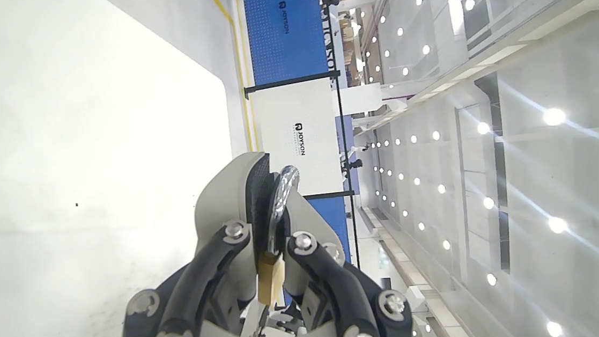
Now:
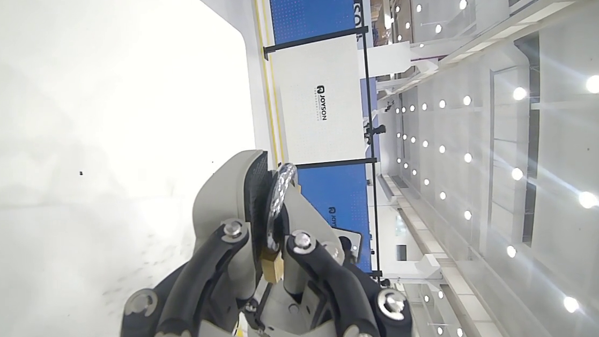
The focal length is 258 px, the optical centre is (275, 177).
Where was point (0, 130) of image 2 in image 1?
[11, 166]
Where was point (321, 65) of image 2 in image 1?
[298, 104]
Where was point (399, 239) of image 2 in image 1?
[383, 271]
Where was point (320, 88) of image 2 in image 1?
[298, 125]
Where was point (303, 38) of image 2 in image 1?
[281, 80]
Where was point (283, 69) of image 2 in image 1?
[263, 108]
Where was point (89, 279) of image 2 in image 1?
[76, 302]
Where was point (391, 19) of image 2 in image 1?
[362, 63]
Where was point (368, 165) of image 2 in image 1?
[347, 198]
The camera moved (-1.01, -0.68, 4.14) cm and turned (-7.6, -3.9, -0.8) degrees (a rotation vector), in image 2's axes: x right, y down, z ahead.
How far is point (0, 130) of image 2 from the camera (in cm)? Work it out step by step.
In image 1: (11, 166)
Lens distortion: too large to triangulate
Depth ≈ 16.3 cm
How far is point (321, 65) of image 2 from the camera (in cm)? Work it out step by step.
In image 1: (298, 104)
Lens distortion: small
Corrected for the turn = (298, 104) rotated by (7.6, 3.9, 0.8) degrees = (319, 65)
Disparity in x = 319 - 321 = -2 px, too small to triangulate
Depth ≈ 301.7 cm
